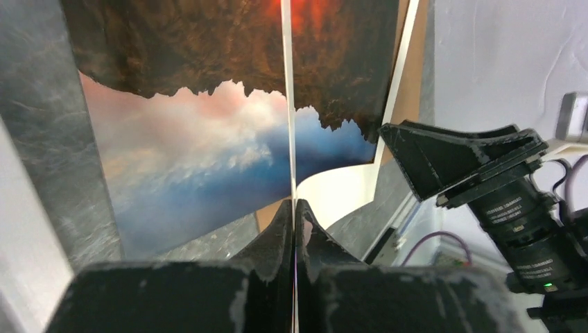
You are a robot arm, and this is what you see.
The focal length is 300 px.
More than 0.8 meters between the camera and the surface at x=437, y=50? Nope.
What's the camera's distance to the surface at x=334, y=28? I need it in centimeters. I'd estimate 25.4 centimeters.
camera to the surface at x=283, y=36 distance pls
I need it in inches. I'd say 8.5 inches.
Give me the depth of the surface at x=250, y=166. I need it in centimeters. That's 22.6 centimeters.
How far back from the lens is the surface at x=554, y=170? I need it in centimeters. Its depth is about 46.2 centimeters.
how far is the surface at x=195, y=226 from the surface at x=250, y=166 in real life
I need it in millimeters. Close to 58 millimeters.
